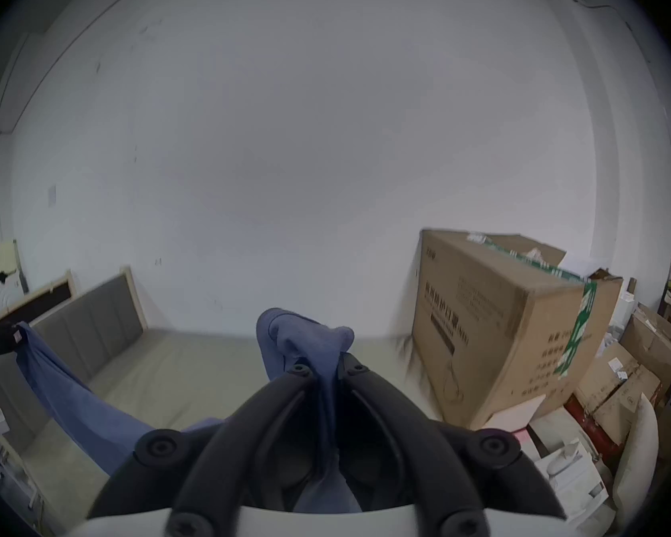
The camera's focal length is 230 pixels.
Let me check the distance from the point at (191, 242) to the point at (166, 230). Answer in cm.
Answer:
15.8
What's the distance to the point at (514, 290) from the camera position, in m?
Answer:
0.351
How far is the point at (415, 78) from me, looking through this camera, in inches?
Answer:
26.0
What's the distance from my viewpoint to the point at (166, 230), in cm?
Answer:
86.8
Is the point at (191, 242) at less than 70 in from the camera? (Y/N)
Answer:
Y
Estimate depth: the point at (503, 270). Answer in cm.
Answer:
41.5
